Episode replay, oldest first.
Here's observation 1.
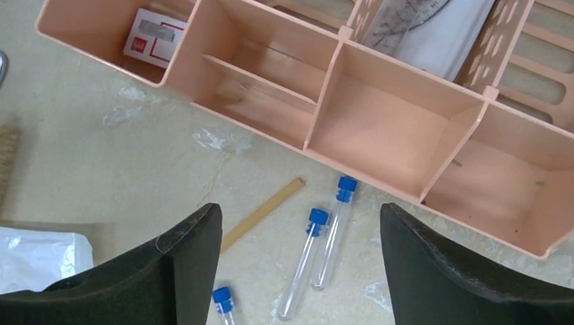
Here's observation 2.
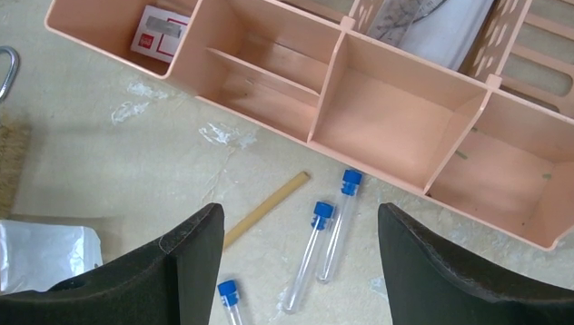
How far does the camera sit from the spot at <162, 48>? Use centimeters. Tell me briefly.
29.7 cm, roughly.
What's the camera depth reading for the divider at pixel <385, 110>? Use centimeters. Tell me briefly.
I'd say 26.0 cm.
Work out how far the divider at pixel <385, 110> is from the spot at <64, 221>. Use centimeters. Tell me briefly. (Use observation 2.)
~26.5 cm
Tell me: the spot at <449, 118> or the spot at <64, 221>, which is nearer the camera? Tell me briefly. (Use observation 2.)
The spot at <449, 118>, it seems.
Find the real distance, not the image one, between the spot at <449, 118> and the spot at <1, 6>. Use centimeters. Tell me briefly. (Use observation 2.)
Roughly 36.9 cm in a straight line.
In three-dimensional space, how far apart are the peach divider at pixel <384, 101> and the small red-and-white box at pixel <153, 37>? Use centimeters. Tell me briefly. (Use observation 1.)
Estimated: 17.3 cm.
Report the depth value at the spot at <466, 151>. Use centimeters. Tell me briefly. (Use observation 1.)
27.5 cm or so.
